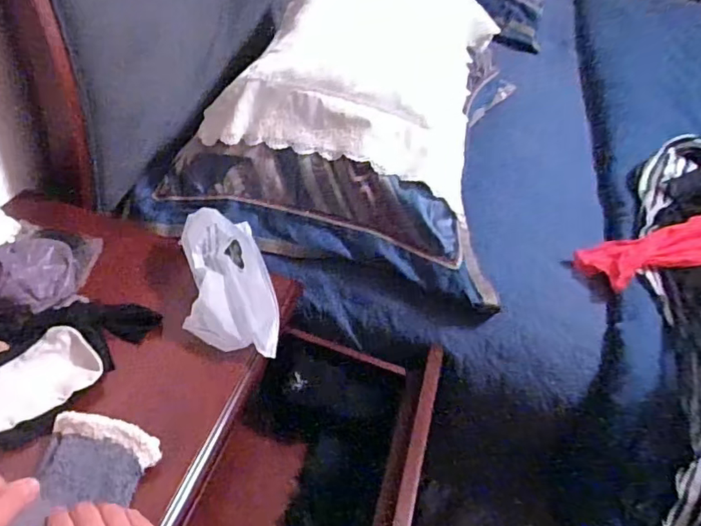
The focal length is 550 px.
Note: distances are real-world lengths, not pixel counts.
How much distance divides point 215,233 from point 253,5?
21.86 inches

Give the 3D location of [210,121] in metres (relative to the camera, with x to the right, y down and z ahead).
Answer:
(-0.205, -0.201, 0.772)

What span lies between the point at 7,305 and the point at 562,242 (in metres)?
0.745

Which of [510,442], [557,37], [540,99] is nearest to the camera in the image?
[510,442]

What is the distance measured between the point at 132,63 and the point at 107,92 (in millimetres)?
57

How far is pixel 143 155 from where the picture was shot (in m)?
0.810

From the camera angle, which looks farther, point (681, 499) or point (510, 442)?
point (510, 442)

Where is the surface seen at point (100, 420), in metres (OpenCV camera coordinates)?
(-0.238, 0.149, 0.479)

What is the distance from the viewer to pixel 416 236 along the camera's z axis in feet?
2.449

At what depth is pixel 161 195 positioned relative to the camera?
80.4 centimetres

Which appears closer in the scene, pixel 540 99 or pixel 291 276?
pixel 291 276

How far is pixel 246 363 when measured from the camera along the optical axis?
0.615 meters

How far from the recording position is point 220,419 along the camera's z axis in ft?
1.824

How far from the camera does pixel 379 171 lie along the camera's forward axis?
75.4cm

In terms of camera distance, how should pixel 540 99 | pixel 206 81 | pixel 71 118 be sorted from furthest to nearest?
pixel 540 99, pixel 206 81, pixel 71 118

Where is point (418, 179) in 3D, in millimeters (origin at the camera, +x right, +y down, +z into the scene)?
(77, -108, 762)

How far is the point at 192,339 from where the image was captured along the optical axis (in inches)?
24.44

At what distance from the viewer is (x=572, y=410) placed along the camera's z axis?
2.457 feet

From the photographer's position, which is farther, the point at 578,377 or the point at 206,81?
the point at 206,81

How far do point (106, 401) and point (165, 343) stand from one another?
0.099 metres

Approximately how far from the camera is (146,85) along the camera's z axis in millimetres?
781

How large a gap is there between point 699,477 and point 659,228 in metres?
0.339

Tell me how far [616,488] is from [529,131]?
70.9cm
